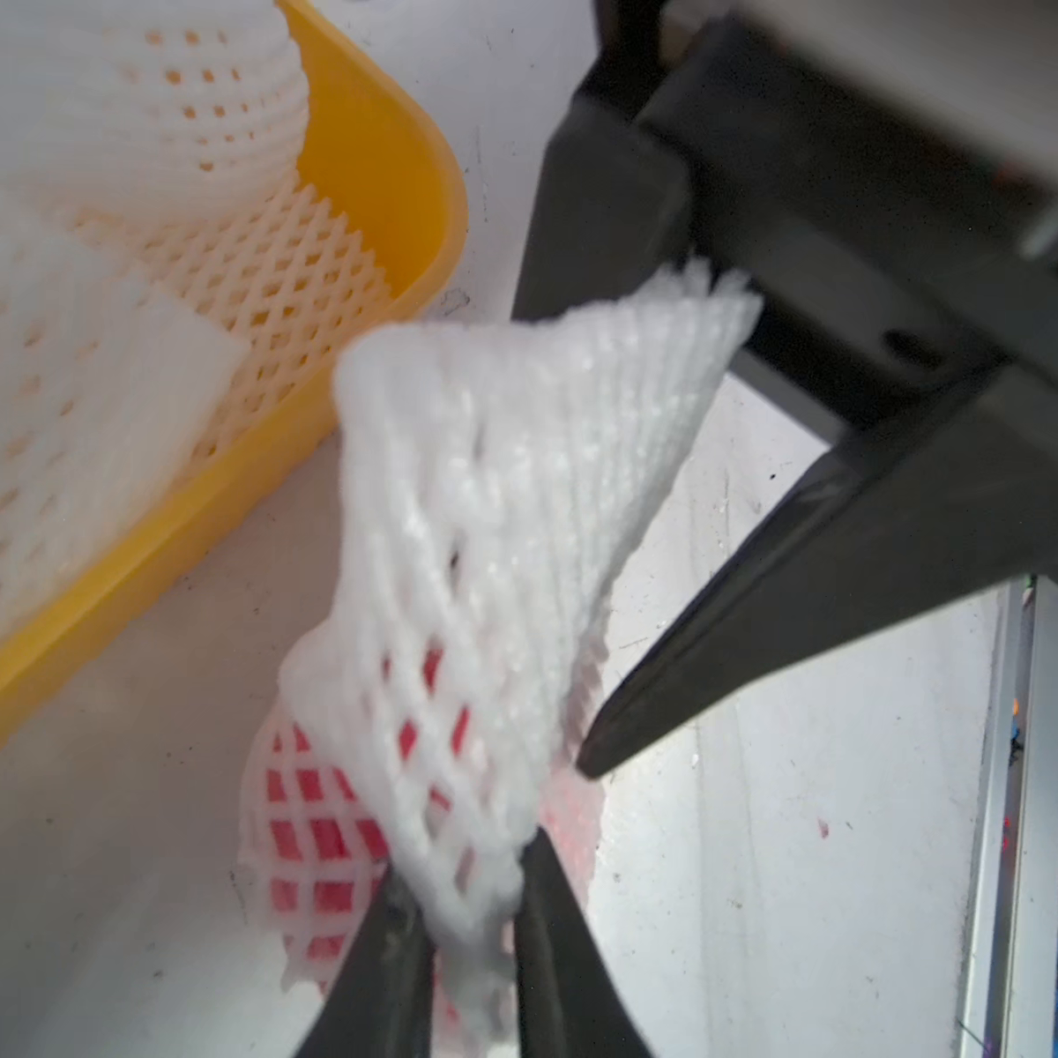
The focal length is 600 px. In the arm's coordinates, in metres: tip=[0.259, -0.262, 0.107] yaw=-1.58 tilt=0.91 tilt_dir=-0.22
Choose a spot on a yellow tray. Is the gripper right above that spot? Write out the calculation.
Yellow tray: at (383, 170)
Where the gripper would land: (406, 832)
Offset right in the image ~ -0.024 m
Offset up in the image ~ 0.183 m
Image right, in the arm's axes = (cos(yaw), sin(yaw)) = (cos(-1.58), sin(-1.58)) = (-0.009, -1.000)
Image up, in the arm's axes = (-sin(yaw), cos(yaw)) = (1.000, -0.009)
Move = offset right * image right + offset up * image up = -0.024 * (-0.009, -1.000) + 0.183 * (1.000, -0.009) = (0.183, 0.022) m
Goal = tip + move = (0.259, -0.262) + (0.183, 0.022) = (0.442, -0.240) m
Length of the move = sqrt(0.183**2 + 0.022**2) = 0.184 m
Lined up (within 0.02 m)? 0.184 >= 0.02, so no
